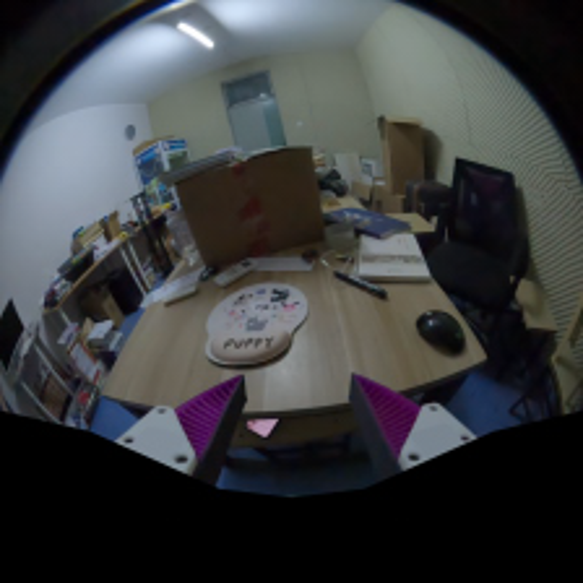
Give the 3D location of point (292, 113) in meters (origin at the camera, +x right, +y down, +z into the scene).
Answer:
(0.015, -2.933, 2.898)

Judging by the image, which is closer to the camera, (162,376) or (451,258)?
(162,376)

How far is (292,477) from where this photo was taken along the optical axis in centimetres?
69.9

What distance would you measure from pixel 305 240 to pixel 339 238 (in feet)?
0.426

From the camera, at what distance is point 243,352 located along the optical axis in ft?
1.248

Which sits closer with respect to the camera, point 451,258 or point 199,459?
point 199,459

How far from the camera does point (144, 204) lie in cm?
220.3

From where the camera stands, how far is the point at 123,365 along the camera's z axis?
425 mm

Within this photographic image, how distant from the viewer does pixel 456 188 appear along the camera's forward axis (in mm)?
1000

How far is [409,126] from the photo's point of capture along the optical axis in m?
1.459

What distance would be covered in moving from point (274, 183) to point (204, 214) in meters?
0.231

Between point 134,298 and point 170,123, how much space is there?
3403 mm

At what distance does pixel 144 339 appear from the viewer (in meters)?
0.496

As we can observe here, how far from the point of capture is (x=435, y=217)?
1545 mm

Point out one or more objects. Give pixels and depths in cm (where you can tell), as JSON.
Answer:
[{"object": "wooden table", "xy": [339, 352], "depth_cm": 36.6}, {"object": "black mouse", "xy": [441, 331], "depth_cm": 31.5}, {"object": "small pink slip", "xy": [261, 425]}, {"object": "pen", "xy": [360, 284], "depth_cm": 48.9}, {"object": "black office chair", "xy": [485, 222]}, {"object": "large cardboard box", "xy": [243, 199], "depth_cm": 62.4}]

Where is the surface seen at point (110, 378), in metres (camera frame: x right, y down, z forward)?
(-0.449, 0.217, 0.389)

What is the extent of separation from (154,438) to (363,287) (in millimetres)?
475

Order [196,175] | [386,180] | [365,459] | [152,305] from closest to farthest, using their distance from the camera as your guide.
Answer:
[196,175]
[152,305]
[365,459]
[386,180]
